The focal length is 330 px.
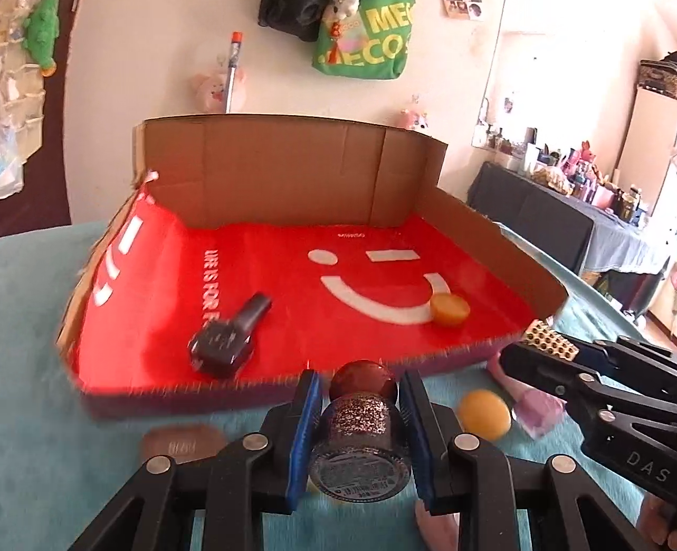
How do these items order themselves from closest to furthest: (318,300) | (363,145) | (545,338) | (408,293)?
(545,338) < (318,300) < (408,293) < (363,145)

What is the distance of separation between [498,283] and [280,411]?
0.279 m

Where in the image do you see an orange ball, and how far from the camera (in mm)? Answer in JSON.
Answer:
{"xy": [484, 413], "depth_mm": 177}

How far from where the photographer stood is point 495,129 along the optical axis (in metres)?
1.302

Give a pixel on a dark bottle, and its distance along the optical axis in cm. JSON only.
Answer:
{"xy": [229, 337], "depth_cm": 19.7}

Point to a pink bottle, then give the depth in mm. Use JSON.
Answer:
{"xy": [538, 412], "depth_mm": 183}

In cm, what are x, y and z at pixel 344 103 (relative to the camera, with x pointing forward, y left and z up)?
(111.5, -1.6, 65.4)

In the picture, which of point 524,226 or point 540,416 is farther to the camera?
point 524,226

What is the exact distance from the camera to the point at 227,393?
149mm

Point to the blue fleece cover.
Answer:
[18,382]

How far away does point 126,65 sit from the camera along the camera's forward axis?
81.1 cm

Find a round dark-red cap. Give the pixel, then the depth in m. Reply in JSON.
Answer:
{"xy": [363, 382], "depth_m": 0.106}

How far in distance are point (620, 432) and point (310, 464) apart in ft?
0.363

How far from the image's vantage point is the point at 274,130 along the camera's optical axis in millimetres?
332

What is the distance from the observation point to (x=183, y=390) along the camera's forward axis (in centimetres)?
13.7

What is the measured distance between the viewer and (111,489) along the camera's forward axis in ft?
0.365

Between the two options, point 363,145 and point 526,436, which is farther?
point 363,145

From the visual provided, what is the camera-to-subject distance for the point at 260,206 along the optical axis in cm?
37.6

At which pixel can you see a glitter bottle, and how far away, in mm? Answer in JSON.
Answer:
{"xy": [359, 447], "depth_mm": 80}

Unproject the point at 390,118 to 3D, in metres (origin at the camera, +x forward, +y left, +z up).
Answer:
(1.187, -0.197, 0.630)

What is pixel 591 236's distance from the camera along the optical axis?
2.784 ft

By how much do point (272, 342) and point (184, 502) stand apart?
16.8 centimetres

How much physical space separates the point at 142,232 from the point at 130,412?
0.188 metres
